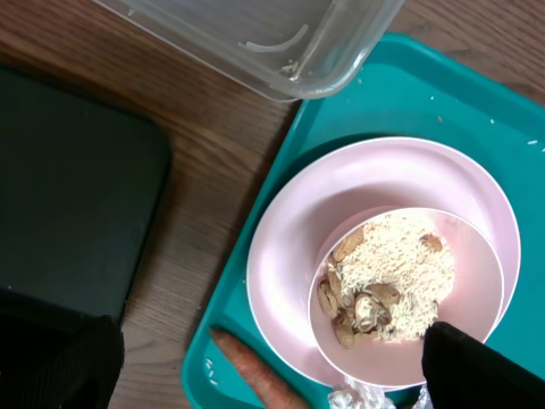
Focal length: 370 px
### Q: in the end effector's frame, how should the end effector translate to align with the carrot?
Left: 0.7 cm, down: 16.3 cm.

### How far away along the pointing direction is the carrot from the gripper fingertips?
11.3 cm.

